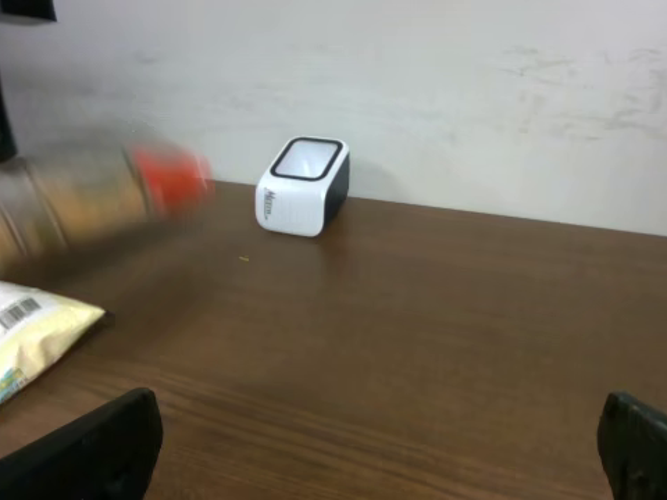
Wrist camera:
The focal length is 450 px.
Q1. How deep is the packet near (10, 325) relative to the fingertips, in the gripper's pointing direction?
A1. Roughly 0.191 metres

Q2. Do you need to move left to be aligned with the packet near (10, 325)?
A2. Yep

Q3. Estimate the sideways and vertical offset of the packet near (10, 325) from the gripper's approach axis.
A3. Left 0.261 metres, down 0.109 metres

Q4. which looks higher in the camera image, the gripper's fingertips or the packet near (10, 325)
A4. The packet near (10, 325)

